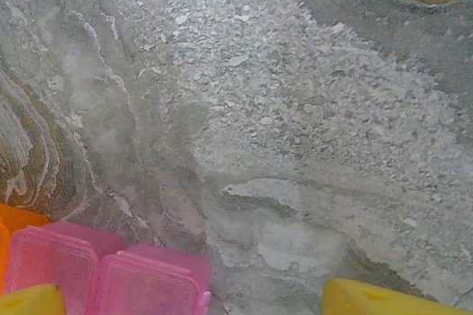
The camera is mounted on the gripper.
Would the gripper have to move left or right to meet the pill organizer located at (60, 254)? Left.
For the pill organizer located at (60, 254), give the up-or-down offset from the gripper's boresight in the wrist image. In cm, please. Round it. 1 cm up.
What's the depth of the pill organizer located at (60, 254) in this frame (cm)? Round it. Roughly 10 cm.
